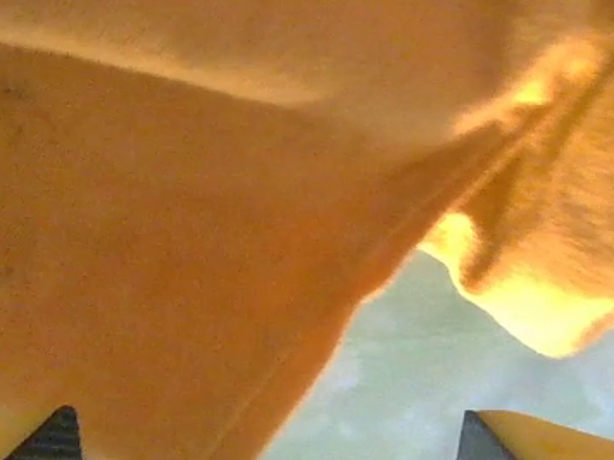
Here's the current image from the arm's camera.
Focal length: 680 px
Where does the cloth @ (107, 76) sit, left or right, with respect to the gripper? Reply in plain English. -> Should be left.
How far in the gripper's pointing direction does the cloth lie beyond the fingertips? A rough figure will do. Reply in plain English. -> The cloth: 0.04 m.
Using the camera on my hand, how far up or down is the cloth from where I point? A rough figure will do. Reply in plain English. -> Moving 0.03 m up aligns it.
